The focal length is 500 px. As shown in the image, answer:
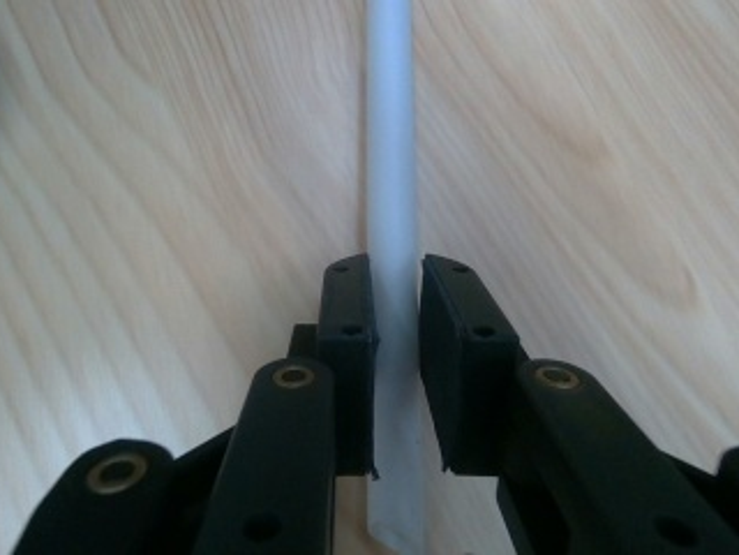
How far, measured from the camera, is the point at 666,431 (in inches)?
4.73

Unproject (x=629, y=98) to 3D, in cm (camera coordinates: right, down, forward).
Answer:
(7.1, -4.9, 14.0)

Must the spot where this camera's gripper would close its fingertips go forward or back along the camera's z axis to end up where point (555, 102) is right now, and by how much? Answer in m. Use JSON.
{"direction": "forward", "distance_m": 0.023}

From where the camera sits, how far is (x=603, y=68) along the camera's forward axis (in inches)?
5.55

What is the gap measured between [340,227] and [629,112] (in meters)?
0.087

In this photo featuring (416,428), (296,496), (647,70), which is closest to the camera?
(296,496)

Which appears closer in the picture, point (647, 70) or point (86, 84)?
point (86, 84)

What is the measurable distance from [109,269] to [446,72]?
0.096 metres

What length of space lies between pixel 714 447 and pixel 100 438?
138 millimetres

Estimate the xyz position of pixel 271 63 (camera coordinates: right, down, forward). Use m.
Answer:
(-0.025, -0.054, 0.125)

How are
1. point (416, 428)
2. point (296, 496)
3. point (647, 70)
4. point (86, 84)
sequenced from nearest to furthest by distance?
1. point (296, 496)
2. point (416, 428)
3. point (86, 84)
4. point (647, 70)

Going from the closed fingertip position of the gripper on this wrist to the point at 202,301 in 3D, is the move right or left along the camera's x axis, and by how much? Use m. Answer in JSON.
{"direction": "left", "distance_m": 0.040}

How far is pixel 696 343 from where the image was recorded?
127 mm

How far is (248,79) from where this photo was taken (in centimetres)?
12.3

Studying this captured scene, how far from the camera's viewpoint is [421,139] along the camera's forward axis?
127mm

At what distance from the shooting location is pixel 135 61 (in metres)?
0.119

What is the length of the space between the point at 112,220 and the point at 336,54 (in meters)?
0.069

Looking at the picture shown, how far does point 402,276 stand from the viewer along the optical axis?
3.76 inches

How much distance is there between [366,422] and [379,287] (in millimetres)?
27

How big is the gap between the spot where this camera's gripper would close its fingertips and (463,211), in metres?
0.032

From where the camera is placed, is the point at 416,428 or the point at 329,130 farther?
the point at 329,130

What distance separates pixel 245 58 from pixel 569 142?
0.086m

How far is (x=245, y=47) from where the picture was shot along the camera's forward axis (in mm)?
125

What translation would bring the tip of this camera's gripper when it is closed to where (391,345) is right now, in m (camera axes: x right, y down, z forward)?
(0.001, 0.006, -0.019)

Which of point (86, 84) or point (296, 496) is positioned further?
point (86, 84)

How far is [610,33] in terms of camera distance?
14.4cm

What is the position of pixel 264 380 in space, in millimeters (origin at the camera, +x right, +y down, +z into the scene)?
(-15, 14, 69)
